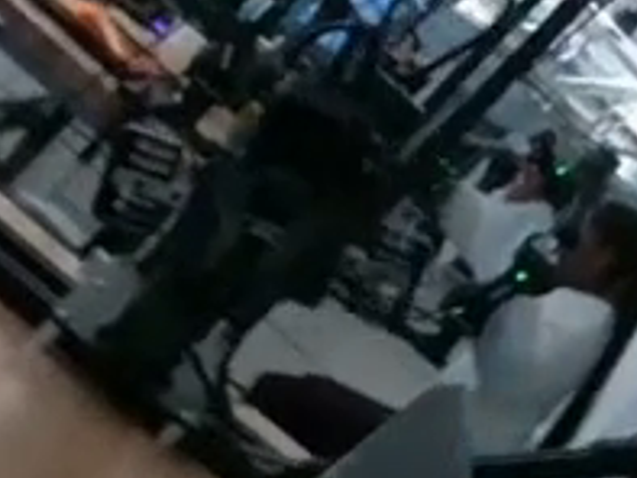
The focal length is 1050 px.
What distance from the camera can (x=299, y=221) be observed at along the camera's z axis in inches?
28.64

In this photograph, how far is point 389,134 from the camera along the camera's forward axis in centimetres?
70.7

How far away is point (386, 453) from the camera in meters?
0.09

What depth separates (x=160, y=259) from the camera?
0.79 m

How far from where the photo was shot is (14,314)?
75.6cm

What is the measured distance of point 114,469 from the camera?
2.216ft

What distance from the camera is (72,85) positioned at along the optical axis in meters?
1.75

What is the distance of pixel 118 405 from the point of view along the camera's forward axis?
0.76 metres

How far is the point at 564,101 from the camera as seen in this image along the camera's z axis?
438.4 cm
